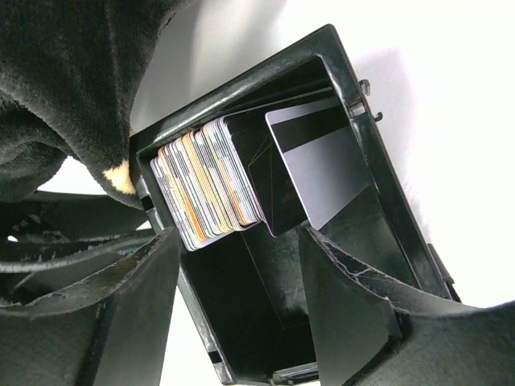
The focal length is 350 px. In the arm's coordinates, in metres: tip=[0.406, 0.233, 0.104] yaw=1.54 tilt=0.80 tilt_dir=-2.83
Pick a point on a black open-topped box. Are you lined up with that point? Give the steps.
Black open-topped box: at (240, 285)
Going straight down, the gripper lands at: (252, 223)
Gap right in the picture ≈ -0.022 m
Gap up in the picture ≈ -0.053 m
Picture right, in the arm's axes = (cos(yaw), sin(yaw)) = (cos(1.54), sin(1.54)) = (0.031, 1.000)
Picture up, in the arm's axes = (-sin(yaw), cos(yaw)) = (-1.000, 0.031)
Move = gap right × picture right + gap up × picture up = -0.022 × (0.031, 1.000) + (-0.053) × (-1.000, 0.031) = (0.052, -0.024) m
Goal = tip + move = (0.406, 0.233) + (0.052, -0.024) = (0.458, 0.209) m
Length of the move = √(0.052² + (-0.024)²) = 0.057 m
Lined up (within 0.02 m)? 0.057 ≥ 0.02, so no
